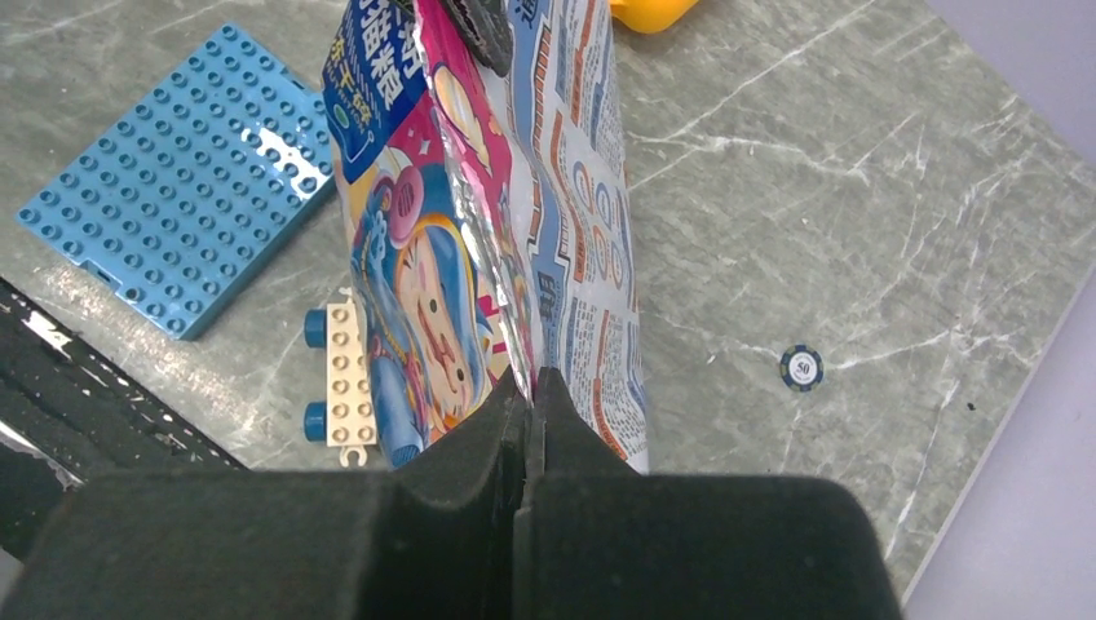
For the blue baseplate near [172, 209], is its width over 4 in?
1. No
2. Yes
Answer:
2.
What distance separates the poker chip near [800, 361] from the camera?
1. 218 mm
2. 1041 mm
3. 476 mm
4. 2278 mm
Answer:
3.
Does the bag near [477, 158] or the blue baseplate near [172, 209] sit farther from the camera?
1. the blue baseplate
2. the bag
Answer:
1.
